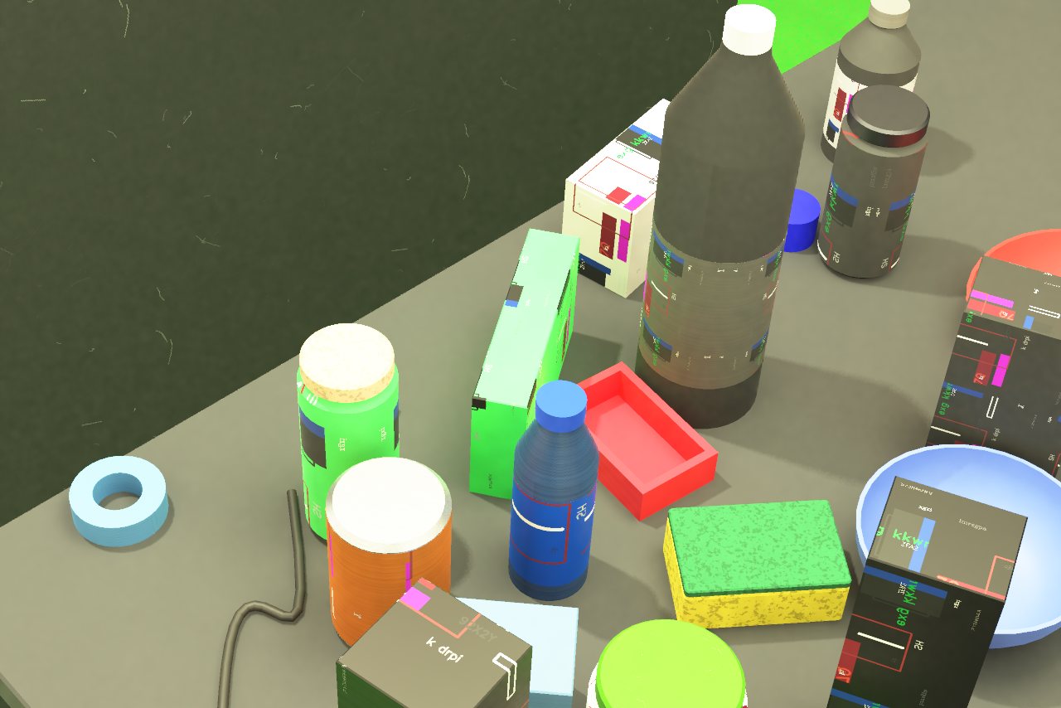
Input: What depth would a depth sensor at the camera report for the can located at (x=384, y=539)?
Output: 106.8 cm
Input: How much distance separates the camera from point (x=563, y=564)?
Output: 115.5 cm
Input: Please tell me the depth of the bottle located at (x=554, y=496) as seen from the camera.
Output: 110.7 cm
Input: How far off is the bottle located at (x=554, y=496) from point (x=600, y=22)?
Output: 90.4 cm
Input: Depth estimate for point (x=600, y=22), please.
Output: 190.3 cm
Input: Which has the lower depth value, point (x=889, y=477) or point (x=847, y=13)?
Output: point (x=889, y=477)
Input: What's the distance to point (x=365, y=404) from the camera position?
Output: 111.1 cm
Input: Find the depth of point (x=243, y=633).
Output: 115.1 cm
